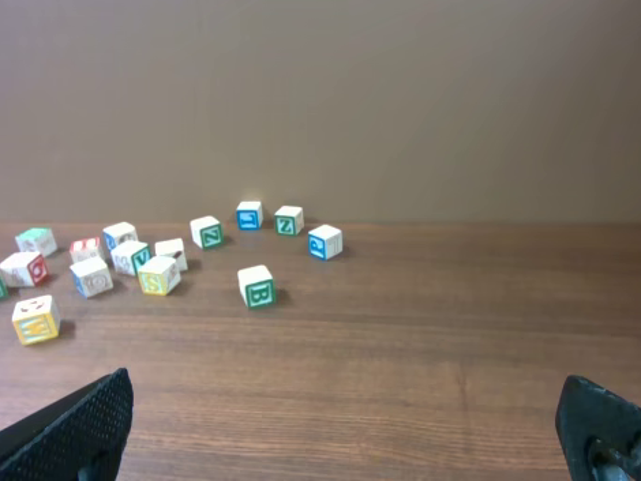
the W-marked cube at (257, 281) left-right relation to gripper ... left
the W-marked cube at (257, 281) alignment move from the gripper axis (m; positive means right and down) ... (-0.089, 0.154)
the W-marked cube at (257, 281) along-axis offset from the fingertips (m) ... 0.309
